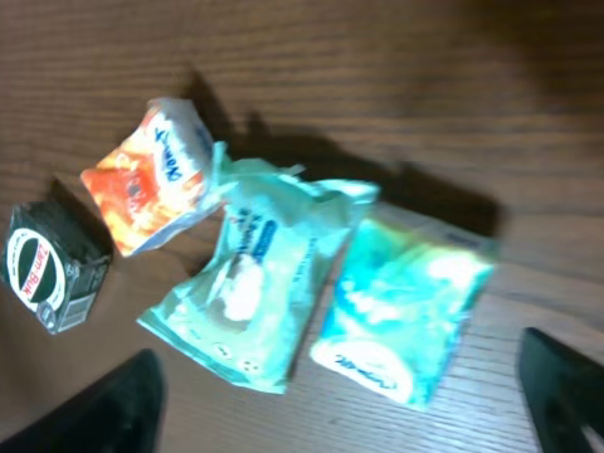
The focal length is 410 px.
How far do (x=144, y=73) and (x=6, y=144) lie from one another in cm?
13.6

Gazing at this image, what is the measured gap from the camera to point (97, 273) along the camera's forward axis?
26.5 cm

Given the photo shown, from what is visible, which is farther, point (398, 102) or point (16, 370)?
point (16, 370)

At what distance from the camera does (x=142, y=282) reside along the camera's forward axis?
0.259m

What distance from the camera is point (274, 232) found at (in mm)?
165

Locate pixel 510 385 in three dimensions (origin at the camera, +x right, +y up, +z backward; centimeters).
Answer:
(4.6, -3.5, -8.6)

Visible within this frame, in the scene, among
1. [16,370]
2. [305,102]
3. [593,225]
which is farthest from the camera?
[16,370]

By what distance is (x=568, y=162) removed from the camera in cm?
14.5

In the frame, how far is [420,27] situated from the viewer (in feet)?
0.519

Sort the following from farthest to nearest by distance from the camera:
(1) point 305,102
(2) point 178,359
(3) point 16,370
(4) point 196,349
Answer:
(3) point 16,370 > (2) point 178,359 > (4) point 196,349 > (1) point 305,102

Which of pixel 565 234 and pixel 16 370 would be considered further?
pixel 16 370

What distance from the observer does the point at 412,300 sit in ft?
0.490

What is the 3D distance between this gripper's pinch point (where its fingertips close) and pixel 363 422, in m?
0.134

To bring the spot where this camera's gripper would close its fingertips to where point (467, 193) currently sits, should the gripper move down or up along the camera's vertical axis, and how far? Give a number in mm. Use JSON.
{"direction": "up", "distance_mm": 48}

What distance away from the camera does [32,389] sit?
0.340 m

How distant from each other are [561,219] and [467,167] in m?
0.040

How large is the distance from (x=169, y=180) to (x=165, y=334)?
79 mm

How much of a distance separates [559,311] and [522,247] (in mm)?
30

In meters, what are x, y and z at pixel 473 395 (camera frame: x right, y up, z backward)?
(0.078, -0.076, -0.179)

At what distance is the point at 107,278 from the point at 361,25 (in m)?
0.219

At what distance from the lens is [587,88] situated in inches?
5.43

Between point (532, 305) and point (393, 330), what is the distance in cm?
6.0

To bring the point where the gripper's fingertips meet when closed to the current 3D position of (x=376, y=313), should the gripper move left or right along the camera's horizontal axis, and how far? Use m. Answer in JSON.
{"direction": "right", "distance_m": 0.023}

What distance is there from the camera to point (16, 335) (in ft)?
1.096

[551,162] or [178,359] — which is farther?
[178,359]

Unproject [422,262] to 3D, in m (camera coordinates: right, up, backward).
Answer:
(0.044, -0.013, -0.146)

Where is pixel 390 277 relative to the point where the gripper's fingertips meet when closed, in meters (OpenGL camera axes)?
(0.027, 0.015, -0.056)
